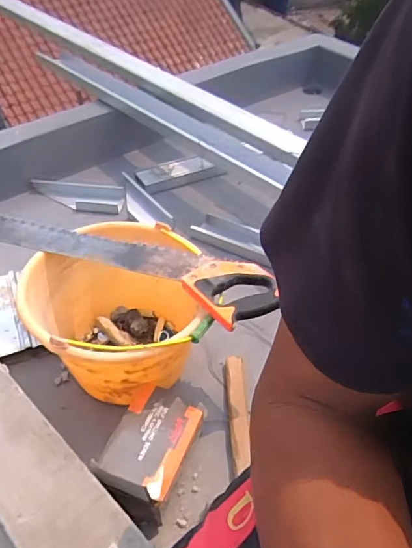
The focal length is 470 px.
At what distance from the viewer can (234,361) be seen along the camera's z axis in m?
0.87

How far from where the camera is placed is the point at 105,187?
127.7 cm

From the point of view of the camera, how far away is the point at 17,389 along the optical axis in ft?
1.99

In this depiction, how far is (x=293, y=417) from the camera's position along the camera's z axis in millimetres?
253

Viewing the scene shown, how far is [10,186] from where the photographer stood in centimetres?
133.6

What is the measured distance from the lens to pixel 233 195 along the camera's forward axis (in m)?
1.27

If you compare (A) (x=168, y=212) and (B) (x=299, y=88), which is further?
(B) (x=299, y=88)

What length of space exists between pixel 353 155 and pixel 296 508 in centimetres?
17.2

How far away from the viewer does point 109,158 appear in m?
1.43

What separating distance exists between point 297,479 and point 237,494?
0.374 feet

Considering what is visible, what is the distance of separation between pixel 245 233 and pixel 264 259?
0.10 metres

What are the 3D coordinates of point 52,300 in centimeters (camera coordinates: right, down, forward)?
(-27.7, 4.9, 85.5)

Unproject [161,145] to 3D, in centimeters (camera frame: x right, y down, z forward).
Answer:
(-13.5, -38.6, 146.3)

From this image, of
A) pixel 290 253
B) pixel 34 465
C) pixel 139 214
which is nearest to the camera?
pixel 290 253

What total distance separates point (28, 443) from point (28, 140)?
3.027 feet

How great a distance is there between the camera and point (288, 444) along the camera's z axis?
0.24 meters

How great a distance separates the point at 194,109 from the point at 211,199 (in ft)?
0.80

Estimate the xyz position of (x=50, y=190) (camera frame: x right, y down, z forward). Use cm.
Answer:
(-41.5, -22.2, 129.2)

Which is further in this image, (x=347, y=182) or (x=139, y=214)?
(x=139, y=214)

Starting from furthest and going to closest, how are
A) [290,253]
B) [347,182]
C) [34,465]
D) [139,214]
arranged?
1. [139,214]
2. [34,465]
3. [290,253]
4. [347,182]

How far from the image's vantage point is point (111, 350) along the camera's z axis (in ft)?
2.13

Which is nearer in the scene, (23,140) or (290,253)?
(290,253)

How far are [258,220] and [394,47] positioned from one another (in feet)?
3.31
